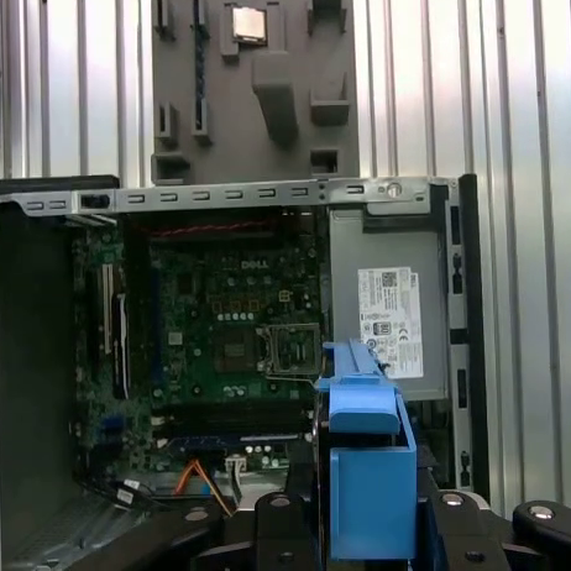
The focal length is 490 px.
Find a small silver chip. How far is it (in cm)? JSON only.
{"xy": [247, 20], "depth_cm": 49.2}
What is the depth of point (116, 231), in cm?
48.4
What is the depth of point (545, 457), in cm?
50.4
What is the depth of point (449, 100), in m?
0.51
